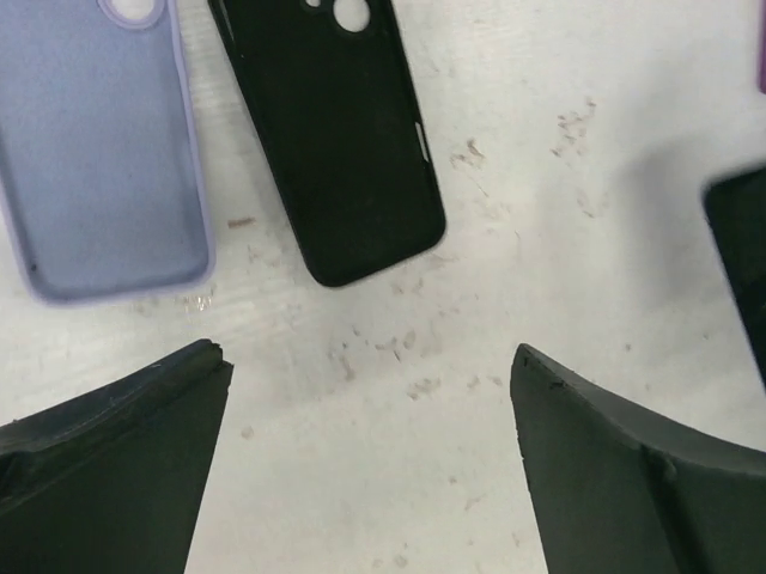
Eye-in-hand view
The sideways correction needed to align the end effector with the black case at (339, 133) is 1.7 cm to the left.
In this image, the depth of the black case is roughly 24.0 cm.
